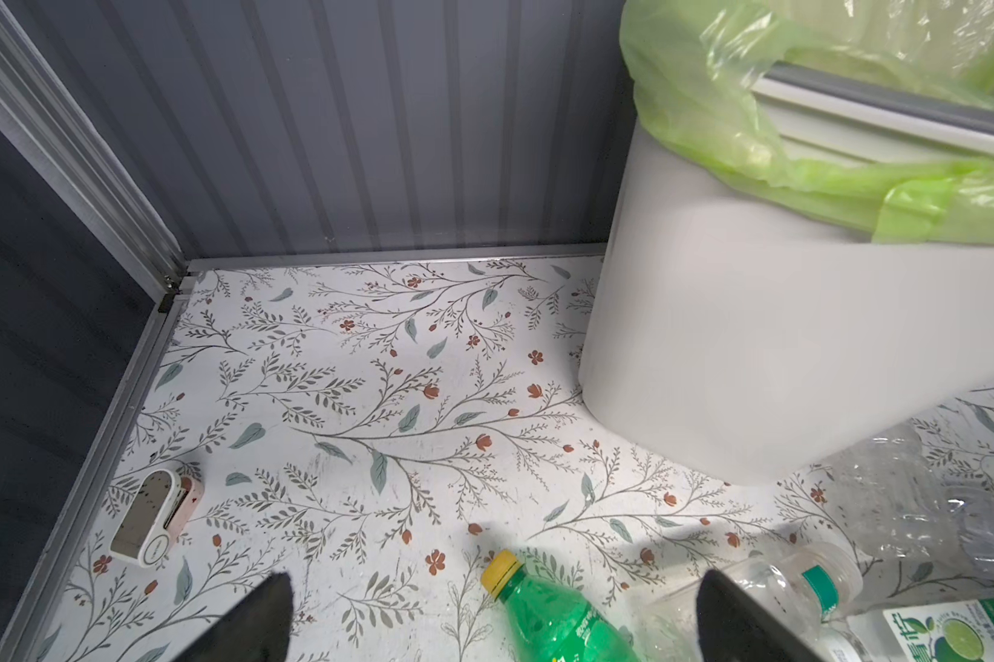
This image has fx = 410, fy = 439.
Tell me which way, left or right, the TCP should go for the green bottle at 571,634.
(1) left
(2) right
(2) right
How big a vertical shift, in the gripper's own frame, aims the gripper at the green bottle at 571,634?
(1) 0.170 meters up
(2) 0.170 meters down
(2) 0.170 meters down
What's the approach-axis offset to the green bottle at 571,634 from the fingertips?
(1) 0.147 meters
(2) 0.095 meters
(2) 0.095 meters
